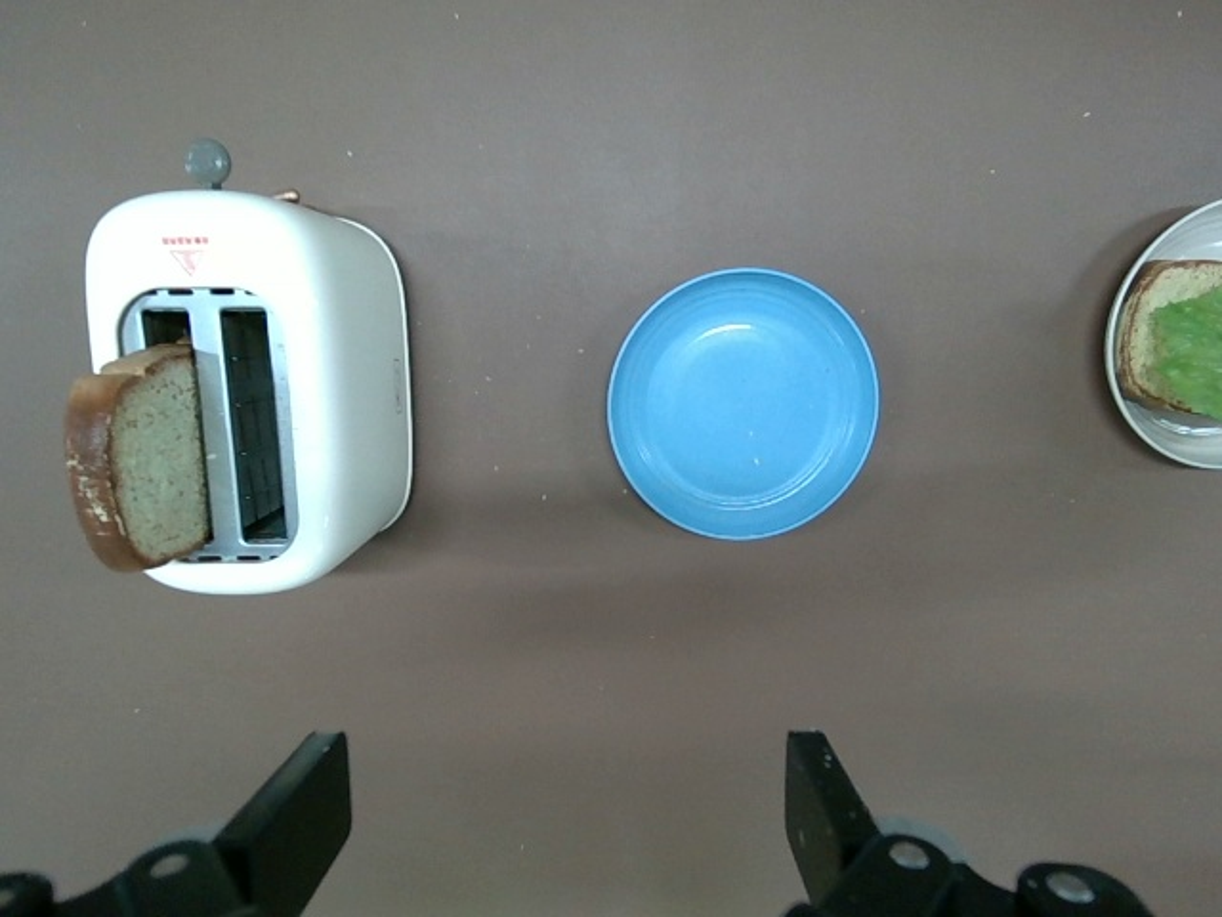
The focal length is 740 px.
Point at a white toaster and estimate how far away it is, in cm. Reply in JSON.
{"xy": [327, 384], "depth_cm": 40.1}
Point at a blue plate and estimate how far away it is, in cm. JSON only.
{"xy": [743, 400], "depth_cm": 55.3}
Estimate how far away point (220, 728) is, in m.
0.60
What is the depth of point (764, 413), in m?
0.56
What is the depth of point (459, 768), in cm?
61.1
